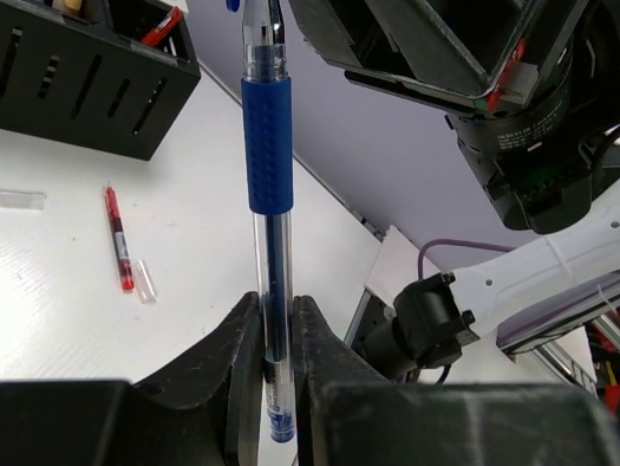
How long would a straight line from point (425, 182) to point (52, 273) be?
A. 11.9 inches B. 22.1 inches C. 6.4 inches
B. 22.1 inches
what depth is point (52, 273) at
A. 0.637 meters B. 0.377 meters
B. 0.377 meters
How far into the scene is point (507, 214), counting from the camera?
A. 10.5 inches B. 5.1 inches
A. 10.5 inches
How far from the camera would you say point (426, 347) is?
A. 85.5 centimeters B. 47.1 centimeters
B. 47.1 centimeters
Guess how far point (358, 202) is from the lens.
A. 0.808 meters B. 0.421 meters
A. 0.808 meters
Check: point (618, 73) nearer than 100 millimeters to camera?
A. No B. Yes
A. No
